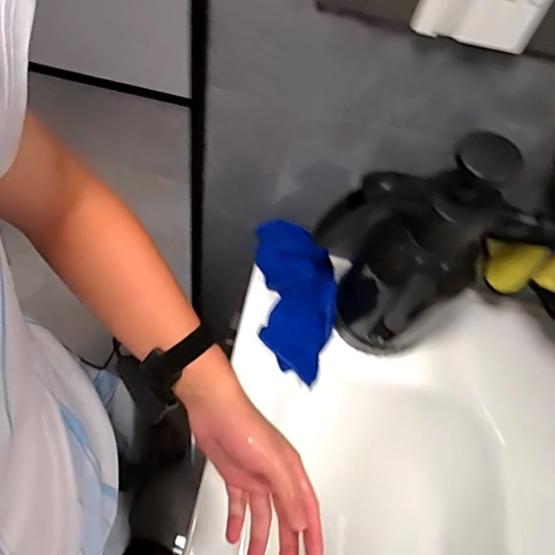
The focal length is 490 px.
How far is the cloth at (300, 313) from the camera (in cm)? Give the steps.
Edges: (294, 223), (303, 383)
True size ≈ 21.9 cm
Size in pixels = sqrt((303 - 294)^2 + (383 - 223)^2) = 160 px
Distance from the camera = focal length * true size / size in pixels = 490 * 21.9 / 160 = 67.1 cm
